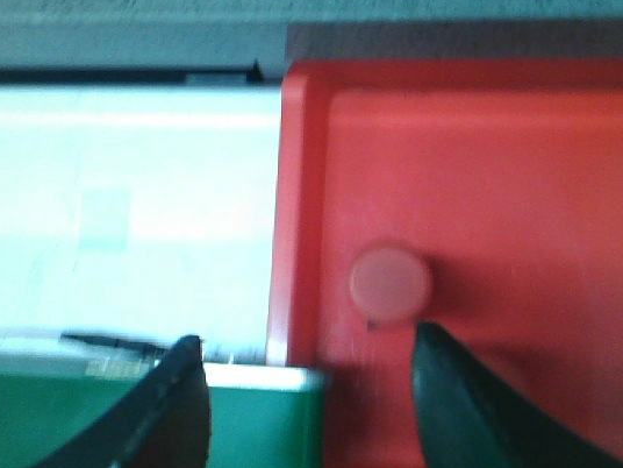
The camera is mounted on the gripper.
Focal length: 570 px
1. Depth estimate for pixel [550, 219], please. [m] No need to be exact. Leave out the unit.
0.32
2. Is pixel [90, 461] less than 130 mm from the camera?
Yes.
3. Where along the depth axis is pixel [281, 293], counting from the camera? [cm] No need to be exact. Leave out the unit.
29
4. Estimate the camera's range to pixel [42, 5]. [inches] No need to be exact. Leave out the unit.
10
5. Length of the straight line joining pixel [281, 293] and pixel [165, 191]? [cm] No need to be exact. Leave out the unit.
11
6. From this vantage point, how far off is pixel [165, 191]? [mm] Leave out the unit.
345
